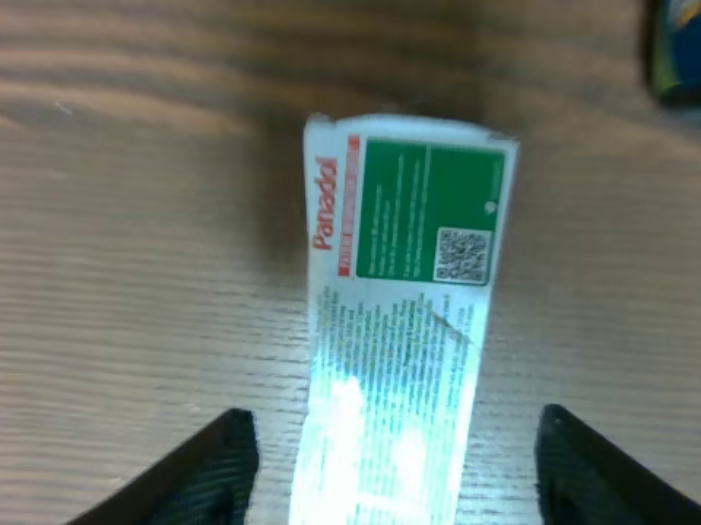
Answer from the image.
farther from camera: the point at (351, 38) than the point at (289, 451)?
no
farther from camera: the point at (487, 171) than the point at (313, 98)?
no
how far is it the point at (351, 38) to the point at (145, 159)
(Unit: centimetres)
7.3 cm
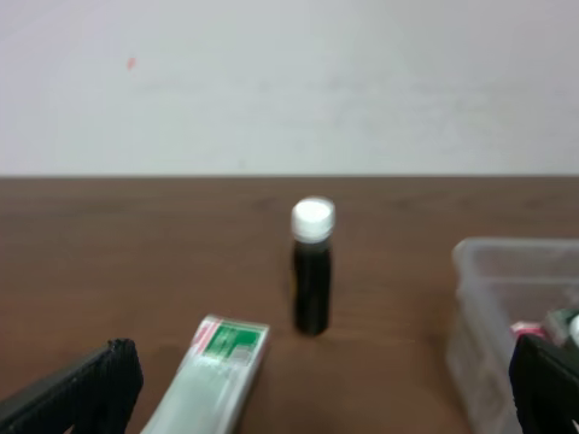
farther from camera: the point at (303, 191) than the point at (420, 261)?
yes
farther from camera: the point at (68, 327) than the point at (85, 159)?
no
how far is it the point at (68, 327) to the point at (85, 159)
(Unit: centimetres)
34.1 cm
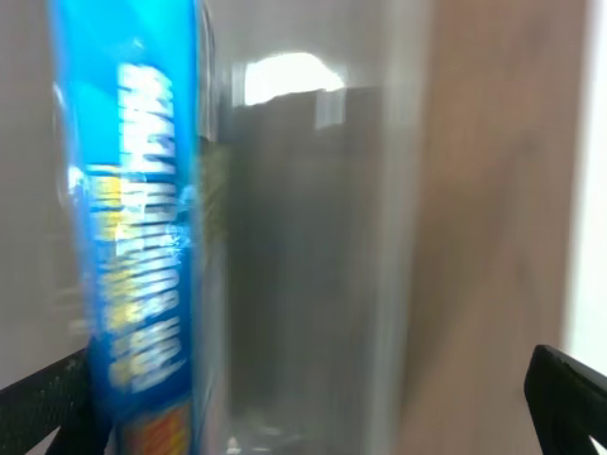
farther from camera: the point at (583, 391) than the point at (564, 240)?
no
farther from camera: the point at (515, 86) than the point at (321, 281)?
yes
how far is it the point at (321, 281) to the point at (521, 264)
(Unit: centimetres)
21.8 cm
